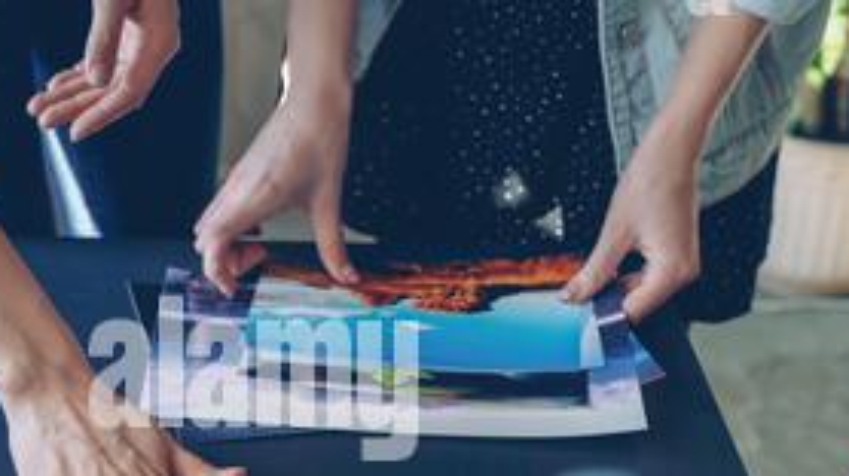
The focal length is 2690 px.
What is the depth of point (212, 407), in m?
1.90
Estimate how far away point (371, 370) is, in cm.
193.4
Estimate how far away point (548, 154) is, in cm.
219.6
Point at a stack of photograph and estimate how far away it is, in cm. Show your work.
Pixel: (398, 355)
Edge pixels: (154, 343), (661, 373)
Size in pixels = sqrt((661 - 154)^2 + (373 - 343)^2) = 508 px
Actual size: about 36.7 cm
Distance = focal length * actual size / size in pixels = 2690 * 36.7 / 508 = 194.3 cm
